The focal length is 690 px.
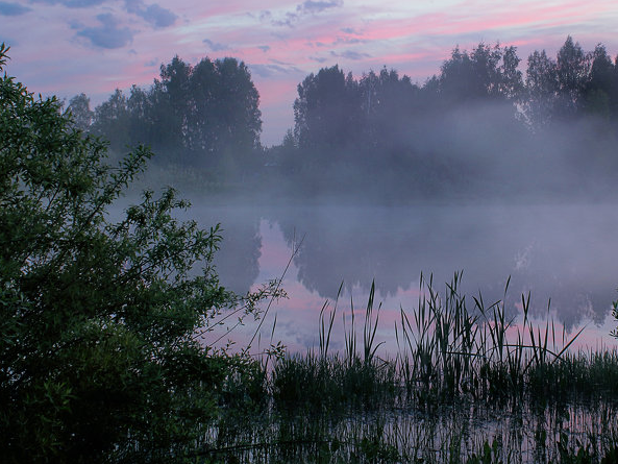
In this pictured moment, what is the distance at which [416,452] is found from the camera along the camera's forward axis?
5365 millimetres

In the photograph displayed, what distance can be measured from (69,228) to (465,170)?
192 feet

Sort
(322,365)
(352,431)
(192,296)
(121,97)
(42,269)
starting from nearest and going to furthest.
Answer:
(42,269) → (192,296) → (352,431) → (322,365) → (121,97)

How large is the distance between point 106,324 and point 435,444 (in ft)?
10.8

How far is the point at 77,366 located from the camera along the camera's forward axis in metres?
3.48

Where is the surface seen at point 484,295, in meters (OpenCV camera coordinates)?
(3.89, 1.41, 14.98)

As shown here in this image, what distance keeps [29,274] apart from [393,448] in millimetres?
2913

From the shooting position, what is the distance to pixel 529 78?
64675mm

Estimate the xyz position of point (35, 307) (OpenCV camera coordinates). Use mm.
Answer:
(-1372, 380, 3791)

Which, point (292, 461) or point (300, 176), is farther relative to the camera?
point (300, 176)

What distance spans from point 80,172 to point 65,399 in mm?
1504

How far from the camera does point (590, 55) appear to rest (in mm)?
61324

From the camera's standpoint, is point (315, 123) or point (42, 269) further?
point (315, 123)

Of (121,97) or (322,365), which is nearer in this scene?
(322,365)

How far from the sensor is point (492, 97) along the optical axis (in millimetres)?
64176

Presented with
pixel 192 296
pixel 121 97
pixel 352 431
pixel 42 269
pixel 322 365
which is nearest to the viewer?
pixel 42 269

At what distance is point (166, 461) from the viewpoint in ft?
13.1

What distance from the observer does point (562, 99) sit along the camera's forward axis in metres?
62.6

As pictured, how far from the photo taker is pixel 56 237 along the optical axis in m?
3.91

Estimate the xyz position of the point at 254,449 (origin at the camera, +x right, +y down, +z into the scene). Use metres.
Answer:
(-0.40, 1.67, 5.48)

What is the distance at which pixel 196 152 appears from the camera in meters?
64.9

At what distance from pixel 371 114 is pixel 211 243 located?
207 ft

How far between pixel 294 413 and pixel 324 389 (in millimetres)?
581
